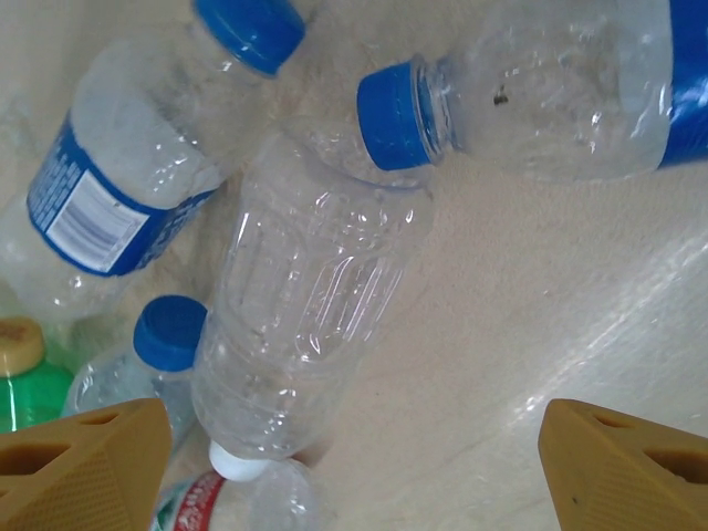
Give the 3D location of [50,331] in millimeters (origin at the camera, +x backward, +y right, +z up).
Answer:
(-261, -182, -41)

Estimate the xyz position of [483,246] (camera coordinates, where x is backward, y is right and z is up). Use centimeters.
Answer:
(-16.8, 5.1, 0.6)

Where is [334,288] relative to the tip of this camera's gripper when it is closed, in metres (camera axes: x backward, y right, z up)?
(-0.034, -0.006, 0.027)

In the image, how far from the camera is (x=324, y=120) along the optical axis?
0.546 ft

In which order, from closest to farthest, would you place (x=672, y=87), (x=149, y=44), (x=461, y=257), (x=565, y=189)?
(x=672, y=87), (x=149, y=44), (x=565, y=189), (x=461, y=257)

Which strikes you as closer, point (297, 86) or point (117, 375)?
point (297, 86)

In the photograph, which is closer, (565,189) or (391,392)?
(565,189)

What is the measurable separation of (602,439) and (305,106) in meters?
0.142

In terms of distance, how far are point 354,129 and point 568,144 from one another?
2.68 inches

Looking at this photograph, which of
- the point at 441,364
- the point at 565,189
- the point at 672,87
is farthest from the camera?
the point at 441,364

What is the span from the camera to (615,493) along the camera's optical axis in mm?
68

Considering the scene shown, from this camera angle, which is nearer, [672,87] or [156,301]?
[672,87]

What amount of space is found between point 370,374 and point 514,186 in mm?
110

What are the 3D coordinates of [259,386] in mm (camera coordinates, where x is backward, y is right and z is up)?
(-152, -32, -43)

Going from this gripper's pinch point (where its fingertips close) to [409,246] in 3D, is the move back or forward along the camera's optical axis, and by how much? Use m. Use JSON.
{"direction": "forward", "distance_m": 0.037}

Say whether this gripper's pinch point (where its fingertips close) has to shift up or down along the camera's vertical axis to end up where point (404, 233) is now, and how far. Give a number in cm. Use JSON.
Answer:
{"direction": "up", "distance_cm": 4.2}

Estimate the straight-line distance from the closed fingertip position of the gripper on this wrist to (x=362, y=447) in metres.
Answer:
0.153

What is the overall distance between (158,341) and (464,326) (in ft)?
0.422

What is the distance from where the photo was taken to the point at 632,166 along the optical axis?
103mm

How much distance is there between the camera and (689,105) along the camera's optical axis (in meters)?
0.088

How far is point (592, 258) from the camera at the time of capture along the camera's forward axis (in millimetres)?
159

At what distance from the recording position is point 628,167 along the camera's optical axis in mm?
104

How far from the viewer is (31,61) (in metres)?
0.192

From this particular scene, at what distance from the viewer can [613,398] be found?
0.179 m

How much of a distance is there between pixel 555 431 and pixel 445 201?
0.097 metres

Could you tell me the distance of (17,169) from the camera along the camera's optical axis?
22.1 cm

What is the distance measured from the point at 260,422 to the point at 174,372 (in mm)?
53
